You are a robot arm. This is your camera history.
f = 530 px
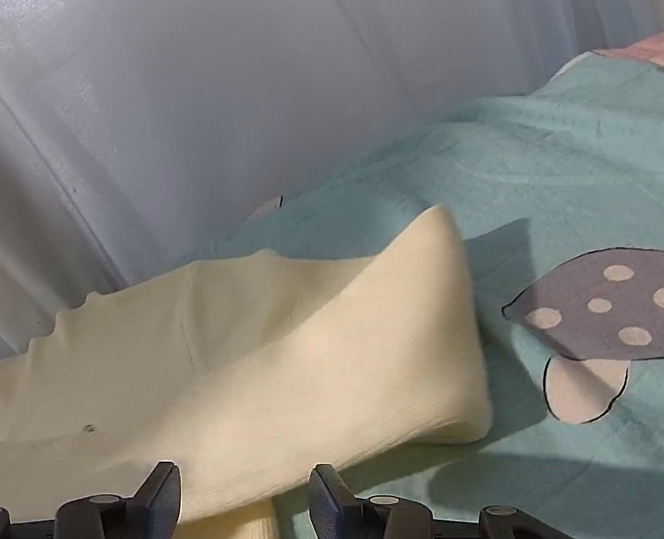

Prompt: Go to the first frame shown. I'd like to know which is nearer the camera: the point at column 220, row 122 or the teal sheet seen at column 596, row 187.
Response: The teal sheet seen at column 596, row 187.

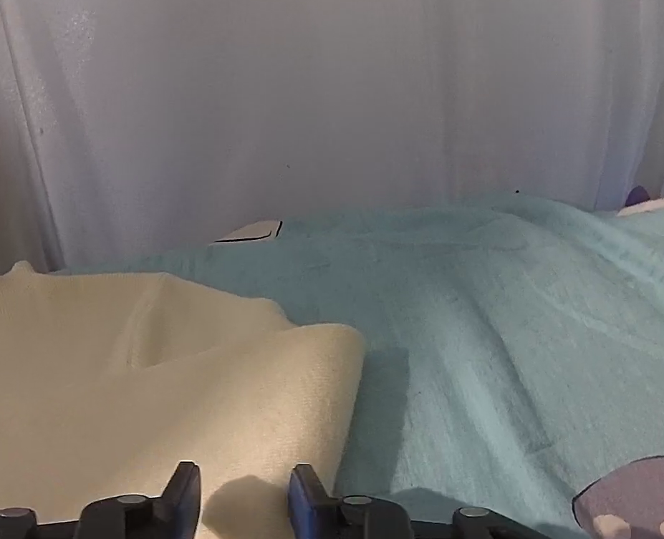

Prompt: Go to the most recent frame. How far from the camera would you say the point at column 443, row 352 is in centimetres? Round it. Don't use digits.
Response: Twenty-three centimetres.

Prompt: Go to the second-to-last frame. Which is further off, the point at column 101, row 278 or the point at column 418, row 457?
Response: The point at column 101, row 278.

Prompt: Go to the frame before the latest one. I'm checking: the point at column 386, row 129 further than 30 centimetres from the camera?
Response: Yes.

